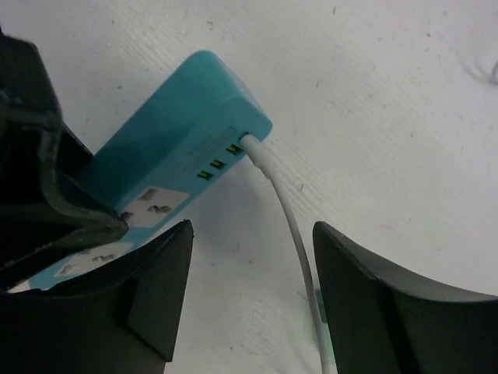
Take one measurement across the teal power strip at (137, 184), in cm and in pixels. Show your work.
Actual size ≈ 5.5 cm
Edge pixels: (101, 148), (171, 218)
Size in pixels = √((171 − 101)² + (218 − 148)²) = 99 px
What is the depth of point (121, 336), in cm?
7.1
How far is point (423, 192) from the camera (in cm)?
23.3
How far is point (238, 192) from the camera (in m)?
0.222
